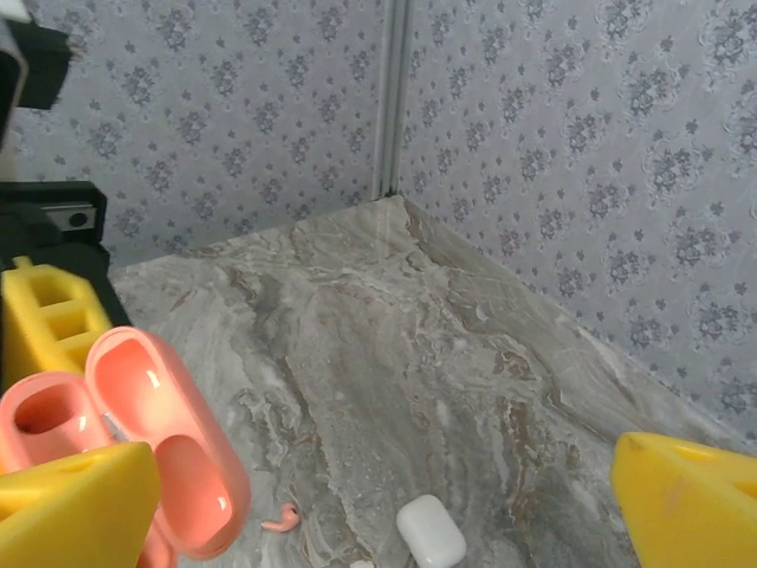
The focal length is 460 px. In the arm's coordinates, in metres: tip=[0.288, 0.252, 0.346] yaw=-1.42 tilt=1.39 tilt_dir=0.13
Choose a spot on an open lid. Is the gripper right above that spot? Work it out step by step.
Open lid: pixel (166, 456)
Going straight down, the gripper lands: below the picture
Gap right in the picture ≈ -0.051 m
Gap up in the picture ≈ 0.010 m
Picture right, in the arm's axes = (cos(yaw), sin(yaw)) = (cos(-1.42), sin(-1.42)) = (0.150, -0.989)
Picture up, in the arm's axes = (-sin(yaw), cos(yaw)) = (0.989, 0.150)
Move = gap right × picture right + gap up × picture up = -0.051 × (0.150, -0.989) + 0.010 × (0.989, 0.150) = (0.002, 0.052) m
New position = tip + move = (0.288, 0.252) + (0.002, 0.052) = (0.290, 0.304) m
Distance to move = √(0.002² + 0.052²) = 0.052 m
Lined up (within 0.02 m)? 0.052 ≥ 0.02, so no
